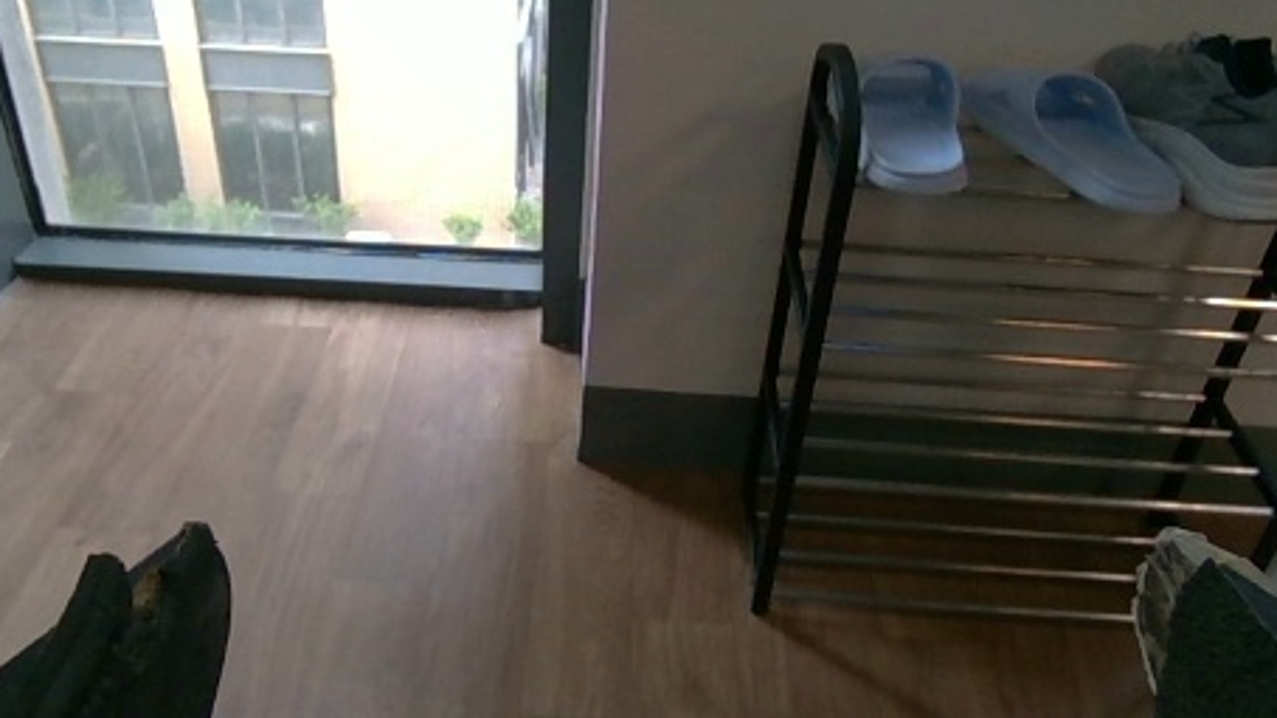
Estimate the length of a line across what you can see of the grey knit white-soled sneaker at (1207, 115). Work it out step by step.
Actual span ≈ 12.3 cm
Opposite edges: (1183, 186), (1233, 43)
Apparent span = √((1233 − 1183)² + (186 − 43)²) = 151 px
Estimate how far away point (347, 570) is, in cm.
112.6
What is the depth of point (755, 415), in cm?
120.1
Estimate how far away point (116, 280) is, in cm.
161.9
